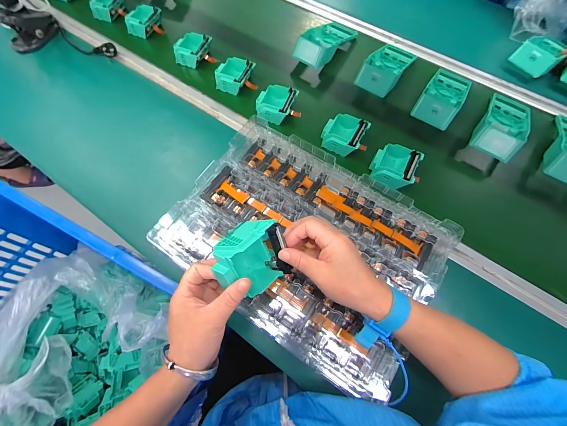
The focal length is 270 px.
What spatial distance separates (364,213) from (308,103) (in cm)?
33.3

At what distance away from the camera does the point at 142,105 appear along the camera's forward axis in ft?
1.988

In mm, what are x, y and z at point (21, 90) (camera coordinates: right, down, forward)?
(-635, -295, 654)

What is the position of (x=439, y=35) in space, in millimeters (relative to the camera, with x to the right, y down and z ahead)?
(529, -600, 915)

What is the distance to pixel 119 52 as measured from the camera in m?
0.681

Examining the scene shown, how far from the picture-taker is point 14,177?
131.6 cm

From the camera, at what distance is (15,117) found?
598 millimetres

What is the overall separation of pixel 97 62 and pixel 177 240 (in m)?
0.585

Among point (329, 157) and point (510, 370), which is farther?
point (329, 157)

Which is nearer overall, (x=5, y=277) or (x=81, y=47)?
(x=5, y=277)

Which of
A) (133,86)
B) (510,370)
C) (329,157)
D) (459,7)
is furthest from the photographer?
(459,7)

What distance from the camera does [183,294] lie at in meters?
0.290

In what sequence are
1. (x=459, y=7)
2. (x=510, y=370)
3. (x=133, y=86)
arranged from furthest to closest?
(x=459, y=7) > (x=133, y=86) > (x=510, y=370)

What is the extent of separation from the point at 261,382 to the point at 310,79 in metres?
0.673

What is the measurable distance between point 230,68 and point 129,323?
1.856 feet

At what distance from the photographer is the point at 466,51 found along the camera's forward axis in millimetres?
848

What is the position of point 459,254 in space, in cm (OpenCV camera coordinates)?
(30.9, 7.3, 47.3)

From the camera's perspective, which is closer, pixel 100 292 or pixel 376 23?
pixel 100 292

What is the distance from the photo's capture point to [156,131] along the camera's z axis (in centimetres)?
57.5

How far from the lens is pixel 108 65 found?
674 millimetres

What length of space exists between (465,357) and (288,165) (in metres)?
0.351

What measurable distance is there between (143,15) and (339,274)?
32.87 inches

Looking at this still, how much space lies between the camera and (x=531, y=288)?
0.445 meters
